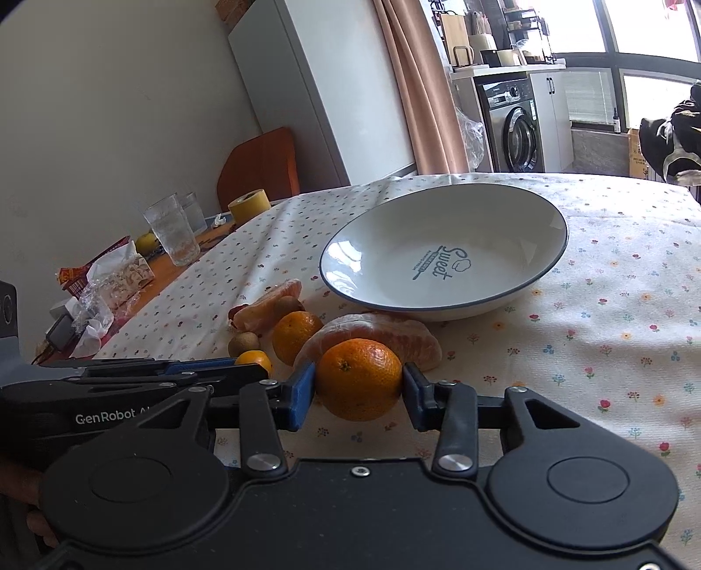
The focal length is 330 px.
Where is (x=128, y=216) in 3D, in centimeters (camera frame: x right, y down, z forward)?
(-93.7, -29.6, 105.2)

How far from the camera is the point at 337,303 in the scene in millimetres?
274

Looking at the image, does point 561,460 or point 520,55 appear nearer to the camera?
point 561,460

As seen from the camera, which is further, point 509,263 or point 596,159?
point 596,159

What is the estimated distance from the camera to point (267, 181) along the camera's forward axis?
1.15 metres

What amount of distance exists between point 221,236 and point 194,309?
0.30 m

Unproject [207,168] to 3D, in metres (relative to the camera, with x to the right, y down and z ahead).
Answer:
(-0.653, -0.517, 1.218)

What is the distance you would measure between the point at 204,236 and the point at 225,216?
9.2 centimetres

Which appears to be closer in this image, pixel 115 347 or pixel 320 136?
pixel 115 347

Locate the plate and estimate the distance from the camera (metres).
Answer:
[543, 267], 0.178 metres

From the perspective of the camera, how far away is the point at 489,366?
177 millimetres

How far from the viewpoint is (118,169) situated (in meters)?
0.97

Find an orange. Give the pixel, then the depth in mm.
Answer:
(358, 379), 122 mm

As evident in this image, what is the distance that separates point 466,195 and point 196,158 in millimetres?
1261

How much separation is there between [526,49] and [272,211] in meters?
2.54

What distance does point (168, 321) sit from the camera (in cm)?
34.9

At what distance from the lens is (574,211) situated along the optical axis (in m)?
0.28

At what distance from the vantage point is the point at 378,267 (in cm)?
29.2

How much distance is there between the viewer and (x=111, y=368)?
158 mm
